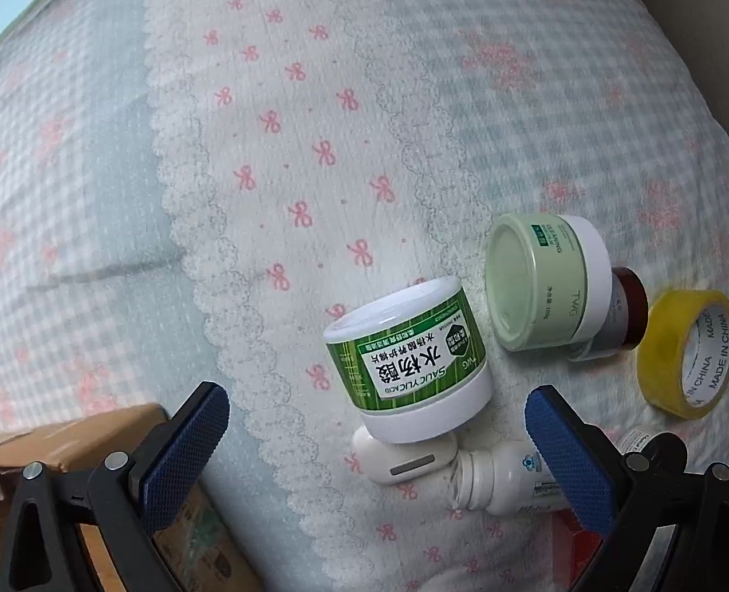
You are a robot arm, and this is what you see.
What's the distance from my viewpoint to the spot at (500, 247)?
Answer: 0.169m
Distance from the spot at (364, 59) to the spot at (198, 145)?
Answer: 0.117m
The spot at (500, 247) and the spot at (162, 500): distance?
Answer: 0.176m
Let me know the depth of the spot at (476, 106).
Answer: 0.187m
